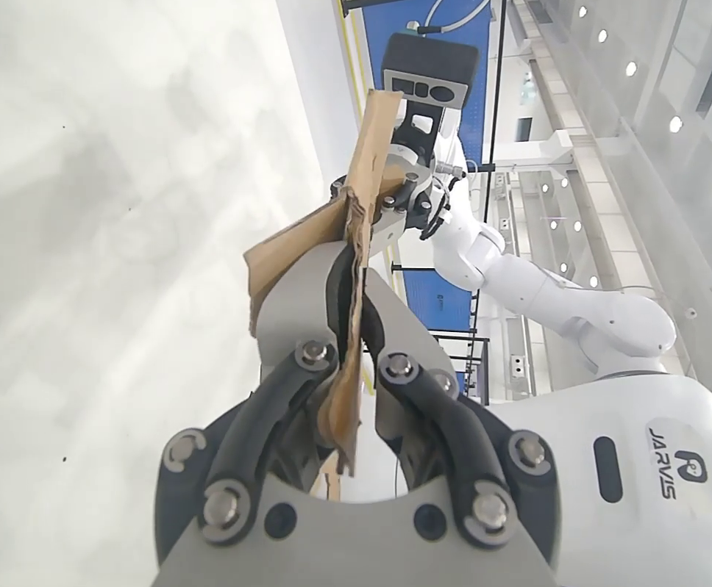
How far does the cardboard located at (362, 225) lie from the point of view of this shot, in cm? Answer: Estimated at 12.7 centimeters.
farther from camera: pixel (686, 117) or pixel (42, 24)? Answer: Pixel (686, 117) is the farther one.
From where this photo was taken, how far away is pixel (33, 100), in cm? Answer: 20.3 centimeters.
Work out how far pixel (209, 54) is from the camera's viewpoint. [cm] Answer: I'd say 35.9 centimeters.
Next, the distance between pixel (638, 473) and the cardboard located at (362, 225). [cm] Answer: The distance is about 43.1 centimeters.
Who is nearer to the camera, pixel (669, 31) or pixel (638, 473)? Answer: Pixel (638, 473) is the nearer one.
